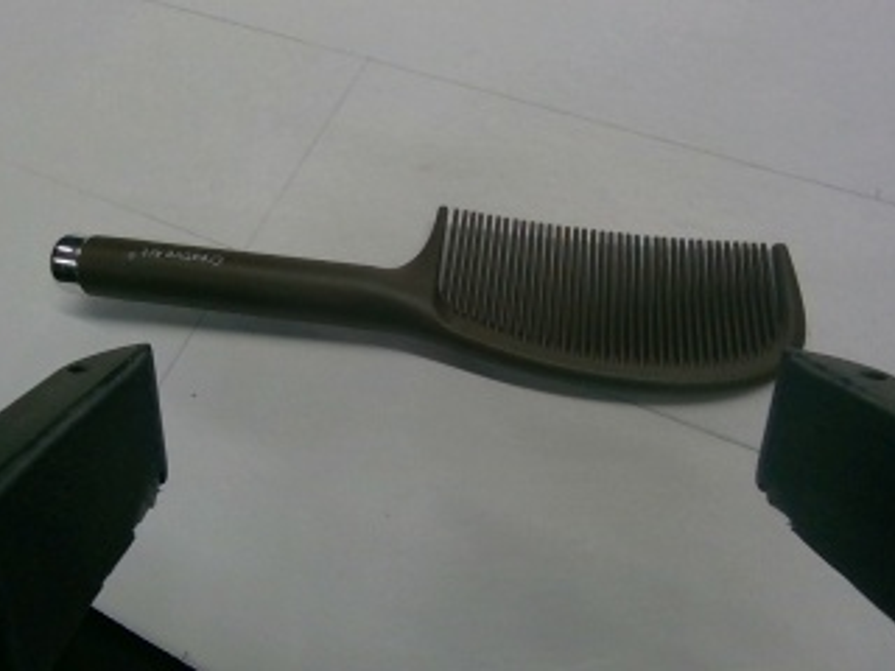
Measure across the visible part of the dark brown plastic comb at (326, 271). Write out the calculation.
Actual size ≈ 22.0 cm
Edges: (58, 241), (803, 326)
Size in pixels = √((803 - 58)² + (326 - 241)²) = 750 px
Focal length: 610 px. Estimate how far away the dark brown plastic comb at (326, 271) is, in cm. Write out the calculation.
Distance from the camera = focal length · actual size / size in pixels = 610 · 22.0 / 750 = 17.9 cm
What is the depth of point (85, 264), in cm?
18.0
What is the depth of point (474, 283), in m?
0.180
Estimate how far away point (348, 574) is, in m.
0.159
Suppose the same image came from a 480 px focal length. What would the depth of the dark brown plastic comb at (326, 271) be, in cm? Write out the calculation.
Distance from the camera = focal length · actual size / size in pixels = 480 · 22.0 / 750 = 14.1 cm
